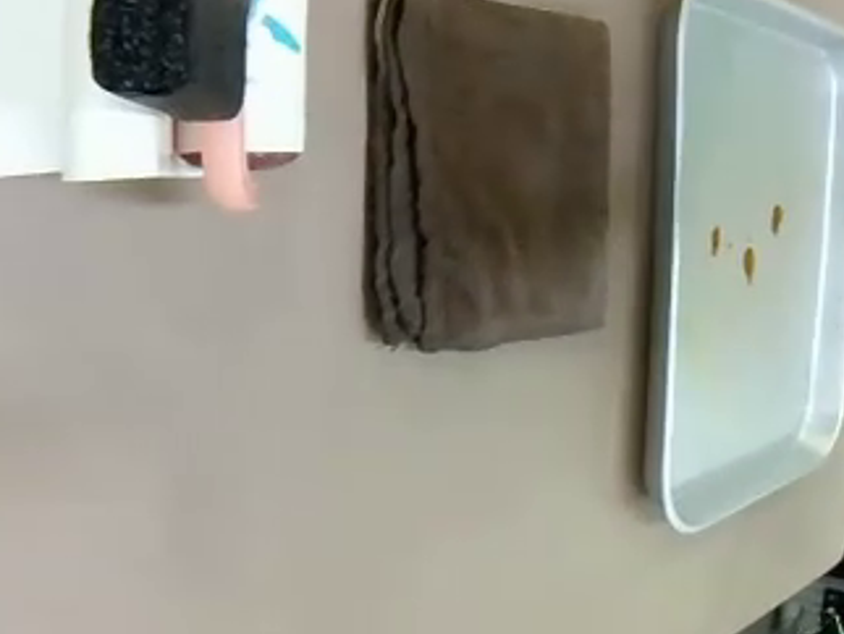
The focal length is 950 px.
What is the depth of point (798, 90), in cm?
68.5
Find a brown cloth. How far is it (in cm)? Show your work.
Location: (486, 90)
Edges: (484, 348), (491, 2)
Size in pixels = √((491 - 484)² + (348 - 2)²) = 346 px
Physical size ≈ 16.8 cm
Distance from the camera = focal length · physical size / size in pixels = 950 · 16.8 / 346 = 46.1 cm
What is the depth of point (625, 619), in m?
0.625
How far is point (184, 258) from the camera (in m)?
0.336
